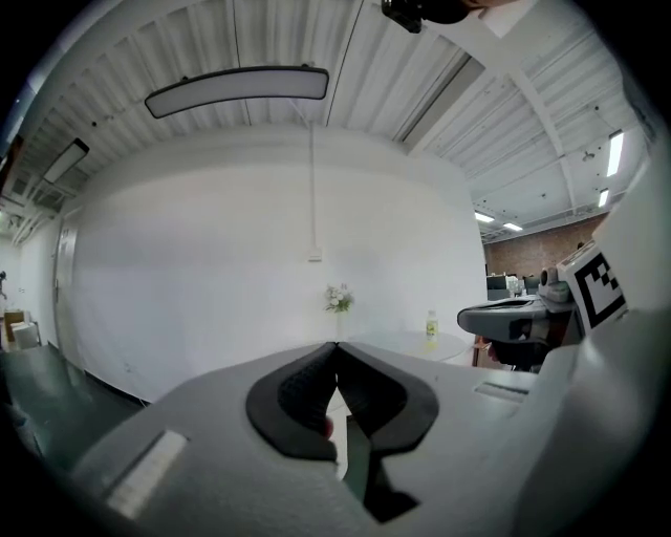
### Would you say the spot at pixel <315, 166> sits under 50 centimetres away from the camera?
No

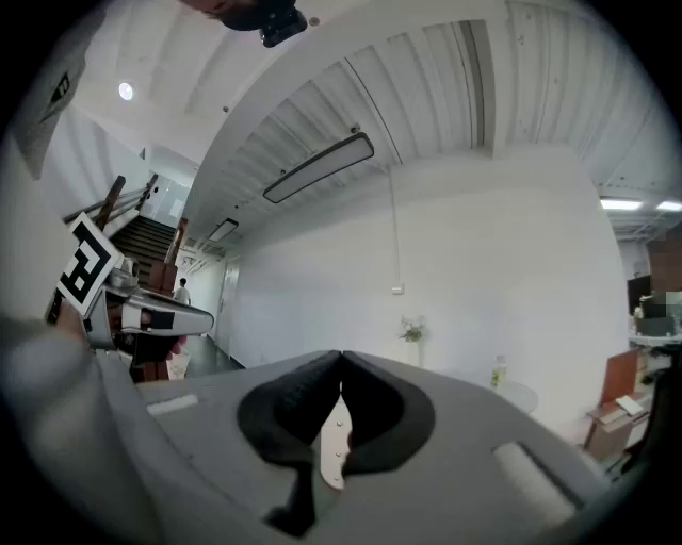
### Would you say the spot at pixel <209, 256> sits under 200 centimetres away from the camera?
No

